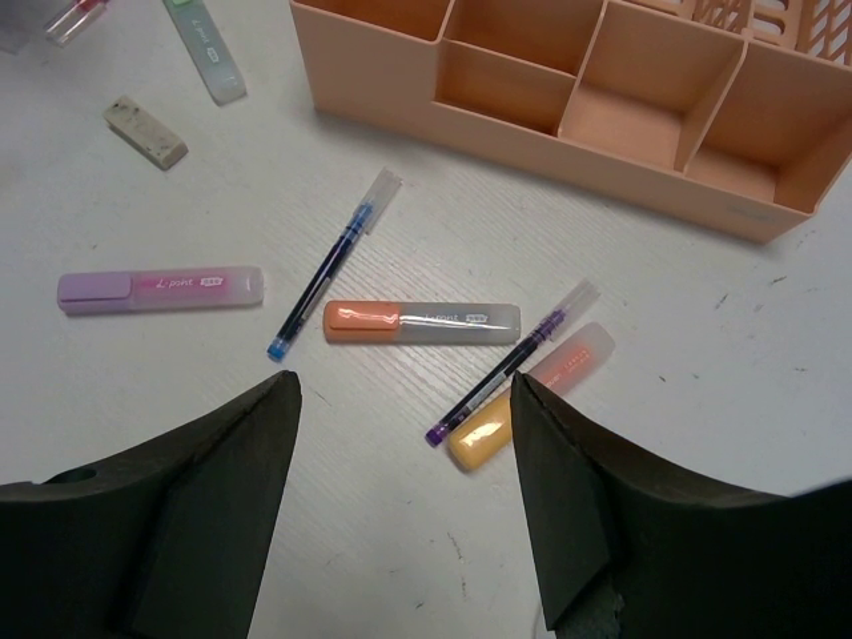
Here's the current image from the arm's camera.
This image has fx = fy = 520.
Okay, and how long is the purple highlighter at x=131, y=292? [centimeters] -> 11.7
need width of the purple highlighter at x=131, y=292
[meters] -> 0.023
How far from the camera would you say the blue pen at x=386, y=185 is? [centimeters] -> 34.0
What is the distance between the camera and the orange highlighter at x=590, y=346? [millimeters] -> 313
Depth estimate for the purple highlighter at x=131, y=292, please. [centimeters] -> 30.5
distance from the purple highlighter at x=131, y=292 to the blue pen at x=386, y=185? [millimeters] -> 168
